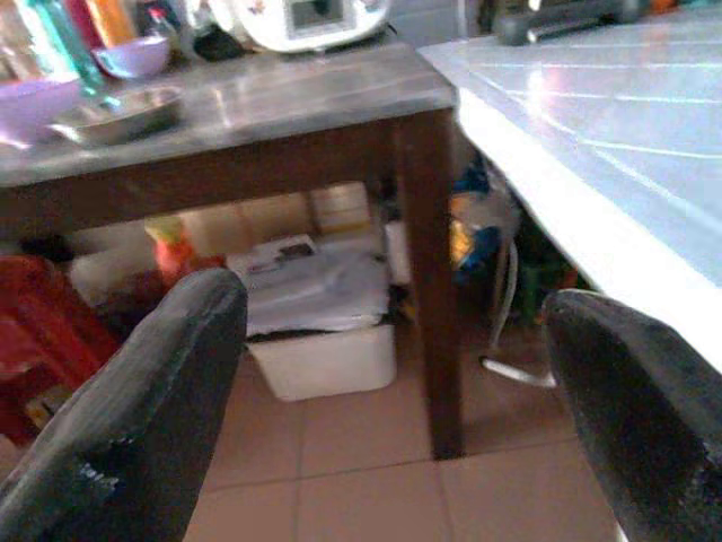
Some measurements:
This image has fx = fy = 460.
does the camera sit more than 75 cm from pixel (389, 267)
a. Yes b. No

a.

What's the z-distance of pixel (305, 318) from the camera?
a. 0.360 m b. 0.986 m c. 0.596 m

b.

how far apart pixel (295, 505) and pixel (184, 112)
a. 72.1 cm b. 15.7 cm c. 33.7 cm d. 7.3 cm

a.

